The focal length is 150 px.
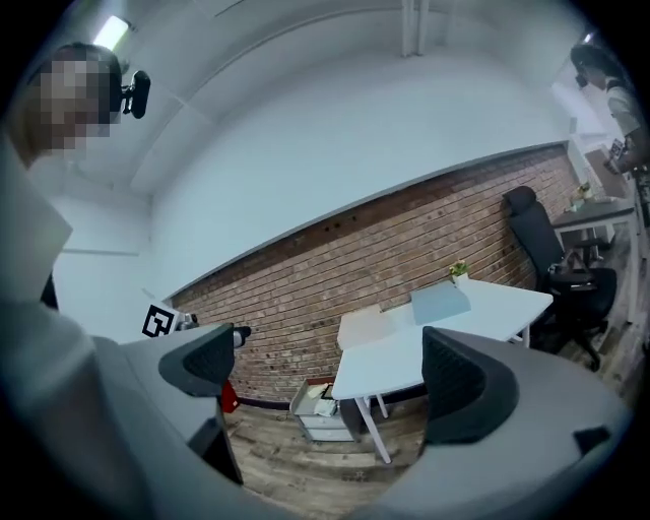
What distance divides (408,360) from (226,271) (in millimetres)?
1435

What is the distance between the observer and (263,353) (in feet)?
3.639

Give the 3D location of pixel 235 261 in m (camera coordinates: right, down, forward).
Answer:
(-0.701, 0.046, 1.097)

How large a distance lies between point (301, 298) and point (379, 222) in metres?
0.726

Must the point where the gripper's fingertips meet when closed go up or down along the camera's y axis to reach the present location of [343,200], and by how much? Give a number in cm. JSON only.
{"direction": "up", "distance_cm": 36.9}

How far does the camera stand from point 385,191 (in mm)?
820

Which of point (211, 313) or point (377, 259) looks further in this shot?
point (211, 313)

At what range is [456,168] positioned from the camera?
72.1 centimetres

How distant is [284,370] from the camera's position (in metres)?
1.056

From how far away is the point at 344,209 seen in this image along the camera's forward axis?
0.908 m

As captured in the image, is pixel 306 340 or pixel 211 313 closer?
pixel 306 340

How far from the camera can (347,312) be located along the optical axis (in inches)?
37.52

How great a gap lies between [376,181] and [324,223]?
42.4 cm

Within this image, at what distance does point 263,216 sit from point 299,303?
2.115ft

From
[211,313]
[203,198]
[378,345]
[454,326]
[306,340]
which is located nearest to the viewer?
[454,326]

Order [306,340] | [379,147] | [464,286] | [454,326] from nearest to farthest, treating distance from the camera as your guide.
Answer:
[454,326]
[464,286]
[379,147]
[306,340]

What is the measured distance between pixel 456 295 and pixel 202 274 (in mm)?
1755

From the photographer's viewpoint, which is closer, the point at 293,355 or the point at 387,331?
the point at 387,331

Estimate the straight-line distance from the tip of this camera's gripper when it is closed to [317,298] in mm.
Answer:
934

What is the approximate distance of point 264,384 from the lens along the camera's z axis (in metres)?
1.109

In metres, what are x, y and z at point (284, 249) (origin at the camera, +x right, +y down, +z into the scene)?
(-0.290, -0.046, 1.089)

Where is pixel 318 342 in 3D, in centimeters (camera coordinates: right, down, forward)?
(-4.6, 61.5, 99.3)

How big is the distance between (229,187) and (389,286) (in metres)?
1.426

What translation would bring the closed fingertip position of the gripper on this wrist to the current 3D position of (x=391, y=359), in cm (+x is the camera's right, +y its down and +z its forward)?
(23.5, 30.1, 33.5)

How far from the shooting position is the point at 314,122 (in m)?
0.917

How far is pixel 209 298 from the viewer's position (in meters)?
1.300

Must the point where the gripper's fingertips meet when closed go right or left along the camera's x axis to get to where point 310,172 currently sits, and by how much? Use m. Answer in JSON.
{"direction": "left", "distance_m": 0.087}
